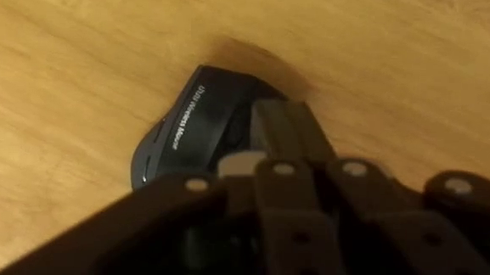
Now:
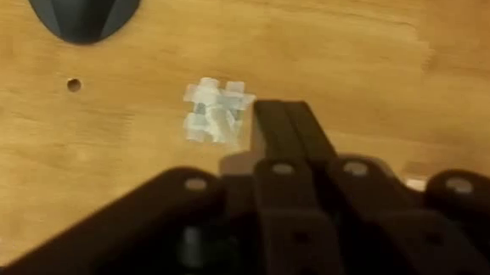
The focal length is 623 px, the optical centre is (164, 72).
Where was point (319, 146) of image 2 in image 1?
on the gripper
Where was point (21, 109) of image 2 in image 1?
out of view
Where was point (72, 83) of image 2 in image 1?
out of view
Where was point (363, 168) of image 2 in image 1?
on the gripper
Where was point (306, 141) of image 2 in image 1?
on the gripper
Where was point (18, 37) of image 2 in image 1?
hidden
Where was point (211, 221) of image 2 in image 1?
on the gripper
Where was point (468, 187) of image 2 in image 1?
on the gripper
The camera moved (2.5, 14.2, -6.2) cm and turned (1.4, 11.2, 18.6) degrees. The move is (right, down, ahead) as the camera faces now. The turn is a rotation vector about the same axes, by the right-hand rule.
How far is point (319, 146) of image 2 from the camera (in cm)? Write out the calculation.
Match in image 1: it moves with the camera, so can't triangulate
Depth: about 14.2 cm
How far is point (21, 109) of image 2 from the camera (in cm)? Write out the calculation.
Match in image 1: out of view, so can't triangulate
Depth: about 41.0 cm
